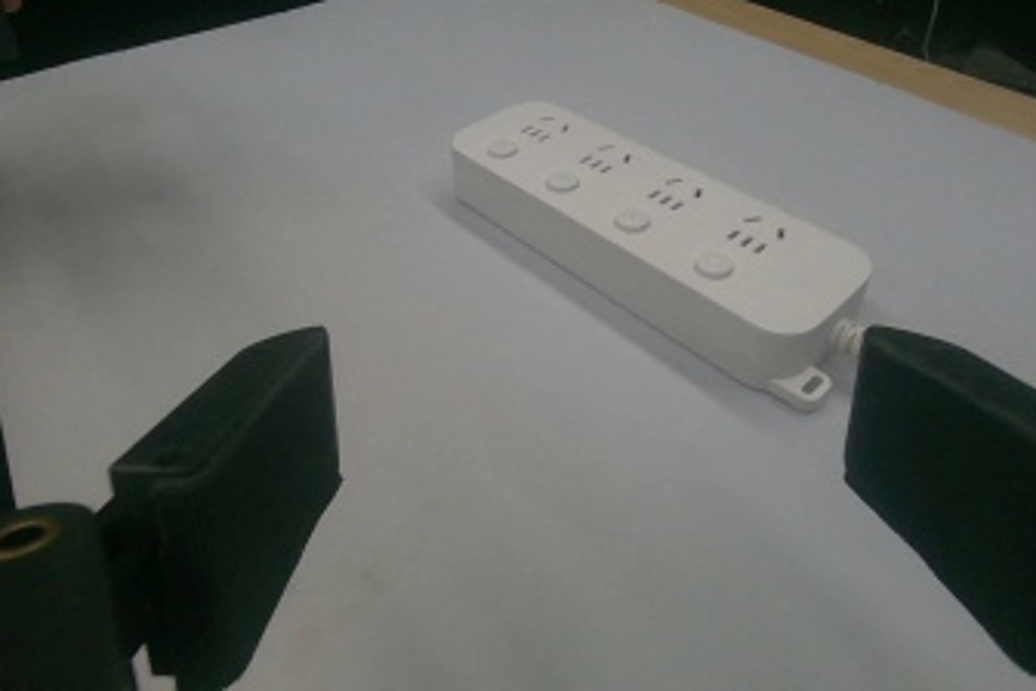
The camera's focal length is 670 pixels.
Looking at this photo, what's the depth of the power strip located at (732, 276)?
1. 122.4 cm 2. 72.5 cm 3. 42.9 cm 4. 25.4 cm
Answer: 4. 25.4 cm
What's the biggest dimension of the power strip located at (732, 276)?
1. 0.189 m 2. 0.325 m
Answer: 1. 0.189 m
